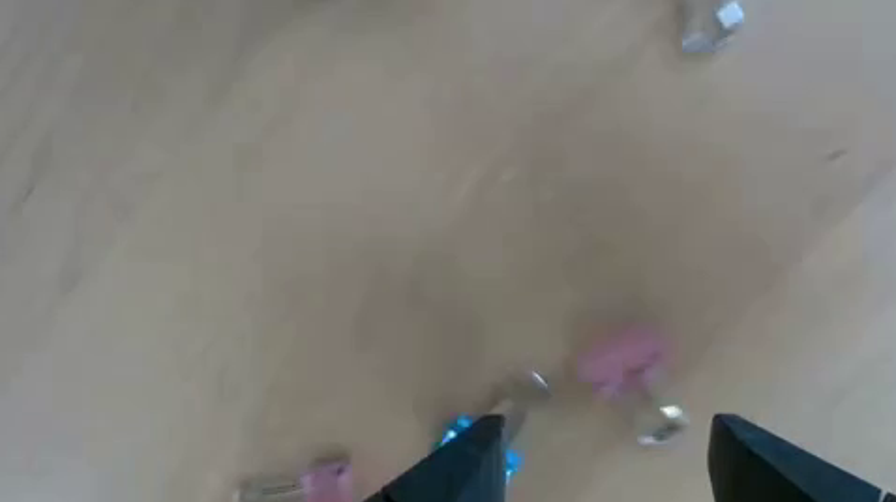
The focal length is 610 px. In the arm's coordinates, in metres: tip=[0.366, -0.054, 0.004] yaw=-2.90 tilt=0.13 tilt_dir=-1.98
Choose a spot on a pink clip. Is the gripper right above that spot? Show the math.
Pink clip: at (625, 360)
Where the gripper would land: (582, 412)
Error right in the picture ≈ 0.008 m
Error up in the picture ≈ 0.011 m
Picture right, in the arm's axes = (cos(yaw), sin(yaw)) = (cos(-2.90), sin(-2.90)) = (-0.971, -0.239)
Picture up, in the arm's axes = (-sin(yaw), cos(yaw)) = (0.239, -0.971)
Move = error right × picture right + error up × picture up = 0.008 × (-0.971, -0.239) + 0.011 × (0.239, -0.971) = (-0.005, -0.013) m
Goal = tip + move = (0.366, -0.054) + (-0.005, -0.013) = (0.361, -0.067) m
Distance to move = √((-0.005)² + (-0.013)²) = 0.014 m
Lined up (within 0.02 m)? 0.014 < 0.02, so yes
